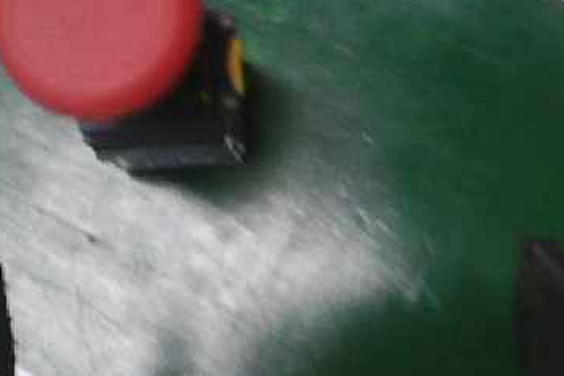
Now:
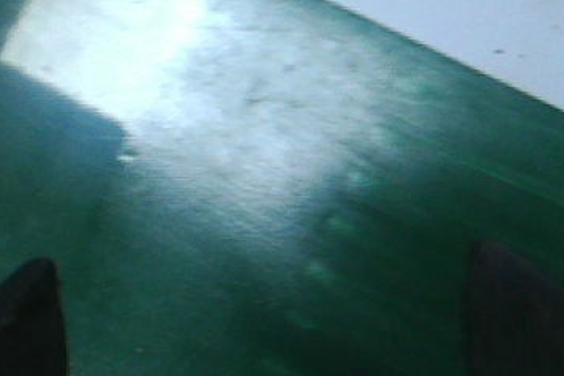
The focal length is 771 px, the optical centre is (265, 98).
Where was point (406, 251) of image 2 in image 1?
out of view
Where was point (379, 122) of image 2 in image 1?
out of view
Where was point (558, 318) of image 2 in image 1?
on the gripper
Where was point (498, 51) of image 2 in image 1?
out of view
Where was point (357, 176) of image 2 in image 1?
out of view
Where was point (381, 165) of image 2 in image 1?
out of view
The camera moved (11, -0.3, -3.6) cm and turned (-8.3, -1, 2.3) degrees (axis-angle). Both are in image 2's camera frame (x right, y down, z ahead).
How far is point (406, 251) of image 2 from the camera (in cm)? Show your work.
Same point in image 1: out of view, so can't triangulate
Depth ≈ 20.6 cm
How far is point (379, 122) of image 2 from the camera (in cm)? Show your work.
Same point in image 1: out of view, so can't triangulate
Depth ≈ 21.1 cm
